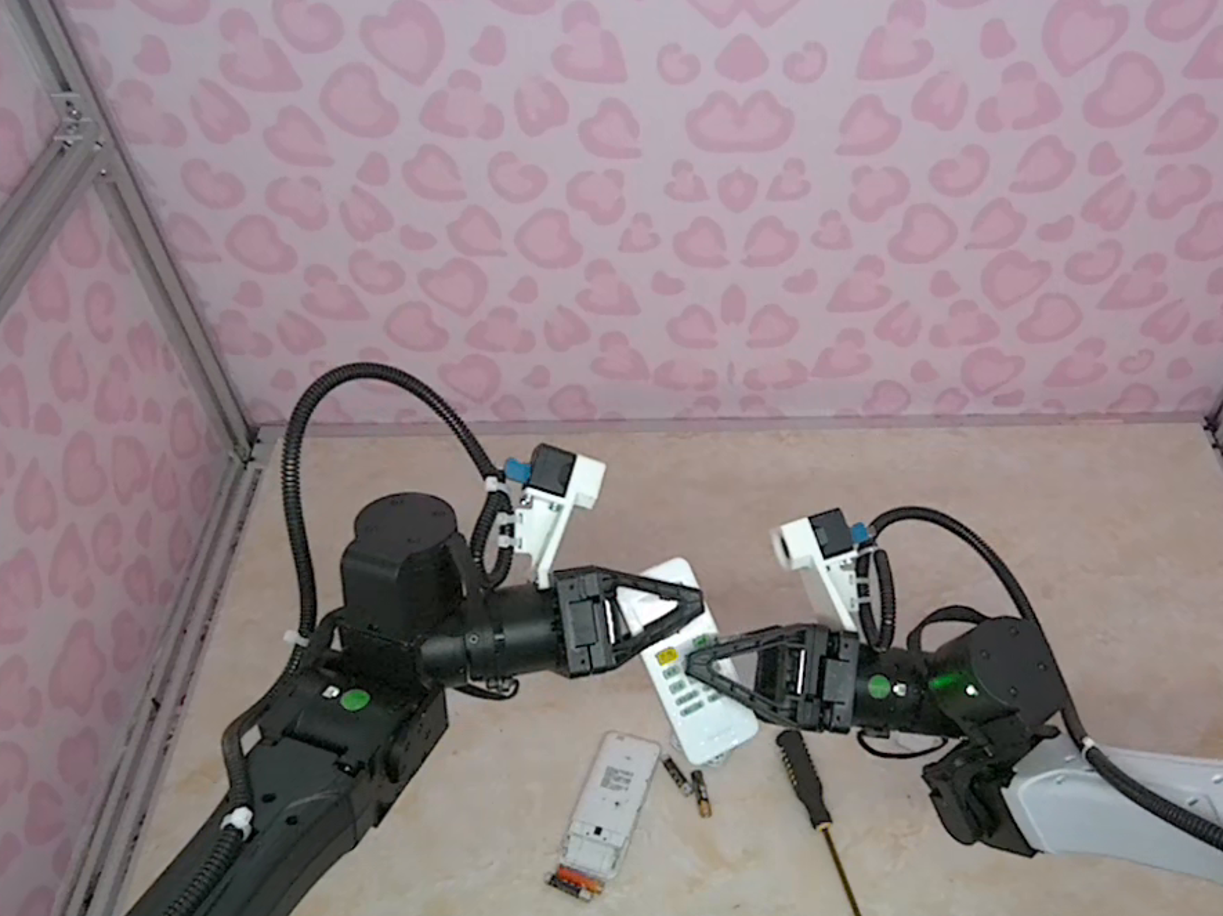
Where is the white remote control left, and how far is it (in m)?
(618, 782), 0.923 m
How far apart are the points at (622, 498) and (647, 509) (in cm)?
3.2
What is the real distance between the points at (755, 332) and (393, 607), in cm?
69.9
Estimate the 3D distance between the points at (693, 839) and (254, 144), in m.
0.765
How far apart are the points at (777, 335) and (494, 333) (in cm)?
31.8
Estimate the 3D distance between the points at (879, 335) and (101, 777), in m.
0.924
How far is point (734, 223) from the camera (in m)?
1.062
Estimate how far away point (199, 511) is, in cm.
118.8
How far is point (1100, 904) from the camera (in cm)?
87.6
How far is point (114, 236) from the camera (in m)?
1.008
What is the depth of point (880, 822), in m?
0.922
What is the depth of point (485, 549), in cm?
62.8
